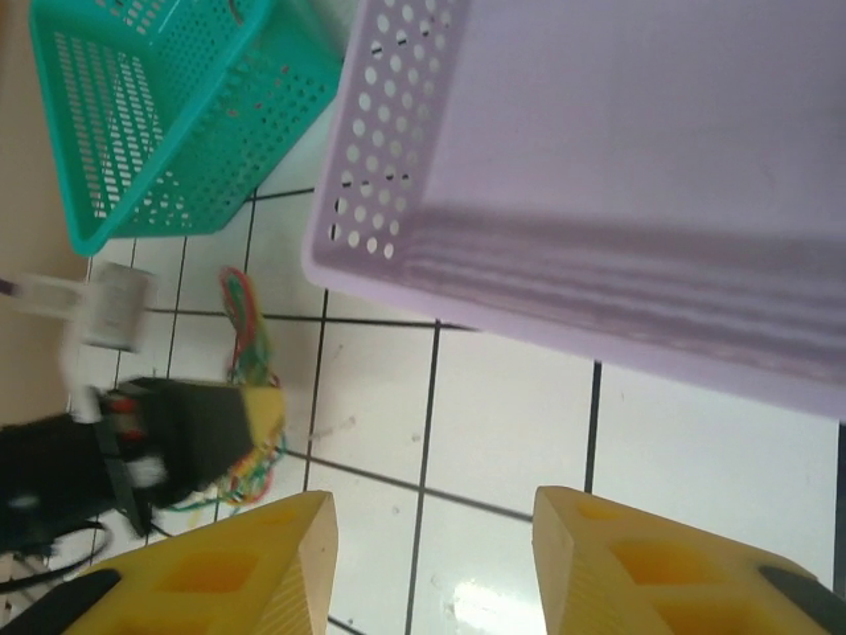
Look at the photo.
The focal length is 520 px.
the lilac perforated plastic basket seen at (606,179) forward offset from fingertips along the tool axis: 209 mm
forward fingertip travel left to the teal basket seen at (233,98): 293 mm
the teal basket seen at (233,98) vertical misalignment, end effector frame: 53 mm up
gripper lateral delta to the lilac perforated plastic basket seen at (606,179): 93 mm right
